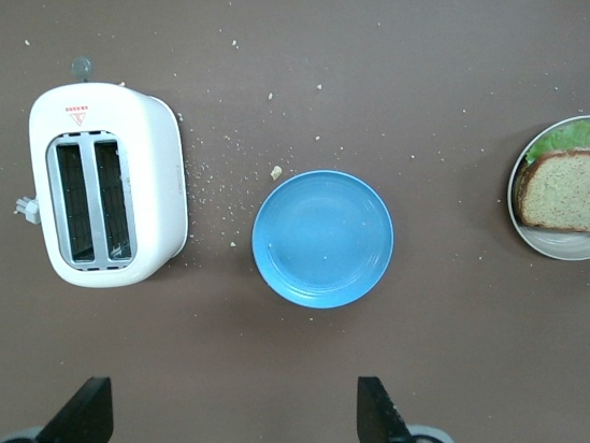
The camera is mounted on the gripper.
### For a 20 in opening, is the blue plate narrow enough?
yes

### For a 4 in opening, is the white toaster narrow enough?
no

### Work out how far the white toaster is from the camera's viewpoint.
18.1 in

### Say the depth of the blue plate.
23.7 in

